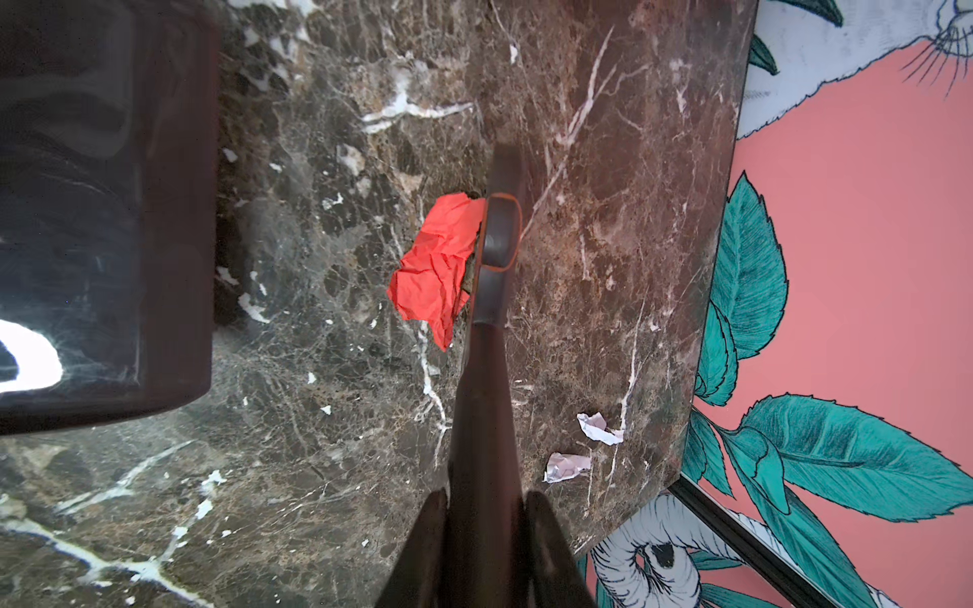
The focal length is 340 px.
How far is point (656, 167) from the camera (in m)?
0.317
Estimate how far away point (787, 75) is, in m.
0.334
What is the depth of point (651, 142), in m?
0.304
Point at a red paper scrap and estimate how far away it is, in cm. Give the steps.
Location: (427, 294)
Edges: (418, 319), (465, 195)
Span in pixels = √((465 − 418)² + (319 − 195)²) = 133 px
True span ≈ 8.8 cm
Depth = focal length × true span ÷ span in pixels = 340 × 8.8 ÷ 133 = 22.5 cm
